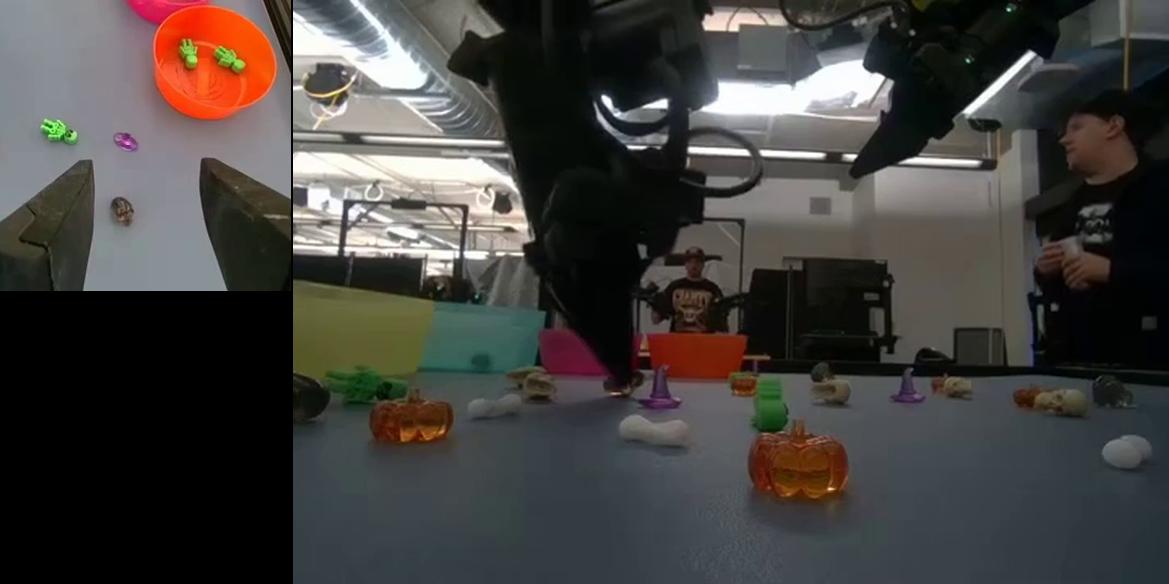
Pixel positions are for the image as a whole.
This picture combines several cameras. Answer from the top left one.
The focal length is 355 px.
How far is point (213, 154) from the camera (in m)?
0.34
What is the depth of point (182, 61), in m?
0.38
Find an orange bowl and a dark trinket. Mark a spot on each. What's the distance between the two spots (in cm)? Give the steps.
Orange bowl: pixel (255, 80), depth ≈ 35.6 cm
Dark trinket: pixel (121, 211), depth ≈ 29.6 cm
Difference across the image ≈ 18.0 cm
Depth difference = 35.6 − 29.6 = 6.0 cm
Straight-line distance = √(difference across the image² + depth difference²) = √(18.0² + 6.0²) = 19.0 cm
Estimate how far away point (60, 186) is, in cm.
8.5
